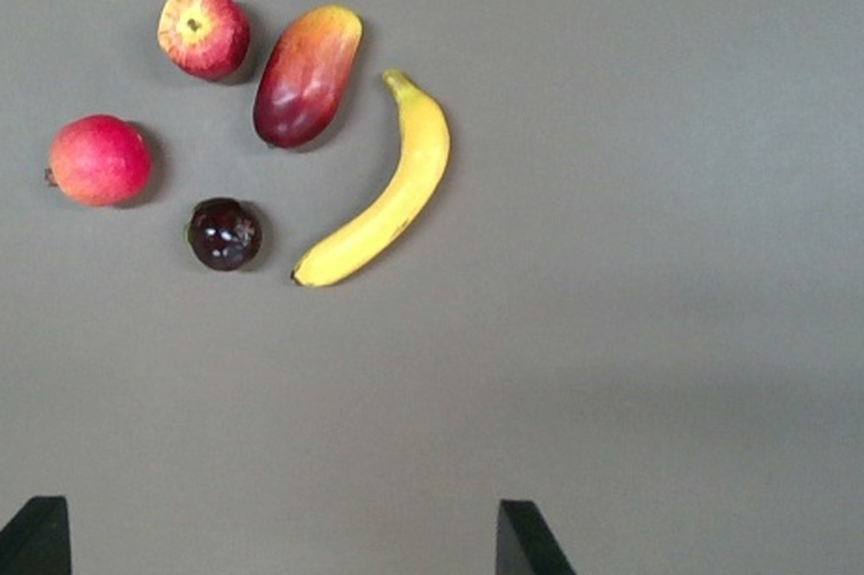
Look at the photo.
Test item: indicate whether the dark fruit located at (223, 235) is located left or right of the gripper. left
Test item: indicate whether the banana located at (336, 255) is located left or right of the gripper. right
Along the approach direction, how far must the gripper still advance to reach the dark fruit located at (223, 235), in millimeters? 421
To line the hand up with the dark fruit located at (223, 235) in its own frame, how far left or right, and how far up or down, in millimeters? 73 left; 48 up
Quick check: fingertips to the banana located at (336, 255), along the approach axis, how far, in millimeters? 422
